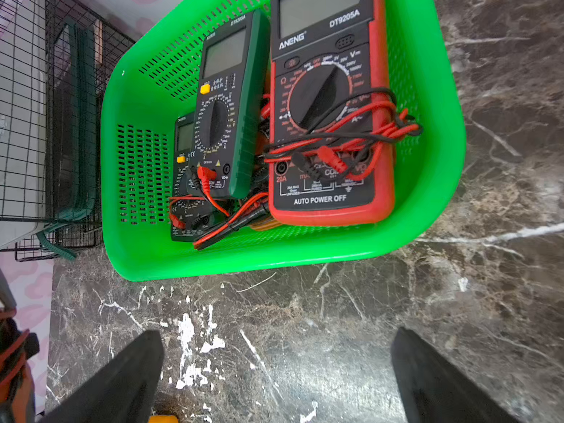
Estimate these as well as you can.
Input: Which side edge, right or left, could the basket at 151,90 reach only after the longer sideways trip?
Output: Right.
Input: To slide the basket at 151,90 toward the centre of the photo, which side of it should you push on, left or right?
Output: Left.
